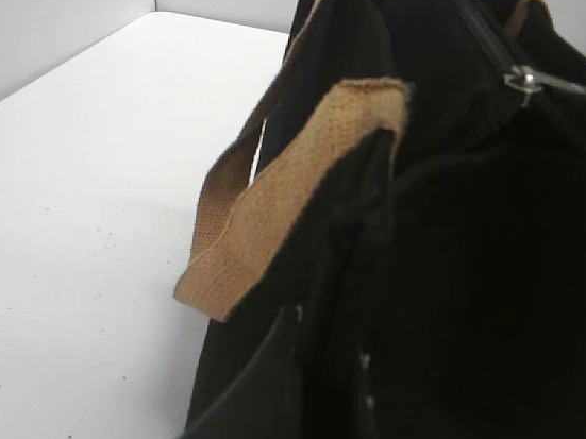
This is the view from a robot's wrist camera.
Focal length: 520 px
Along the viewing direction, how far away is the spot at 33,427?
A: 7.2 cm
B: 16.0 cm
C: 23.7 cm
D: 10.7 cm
C: 23.7 cm
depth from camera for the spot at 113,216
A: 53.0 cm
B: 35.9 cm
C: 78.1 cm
B: 35.9 cm
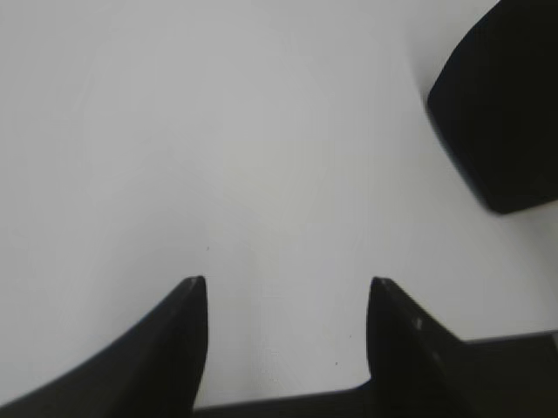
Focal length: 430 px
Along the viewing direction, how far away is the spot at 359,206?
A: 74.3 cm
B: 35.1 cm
B: 35.1 cm
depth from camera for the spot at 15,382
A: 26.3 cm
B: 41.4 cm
A: 26.3 cm
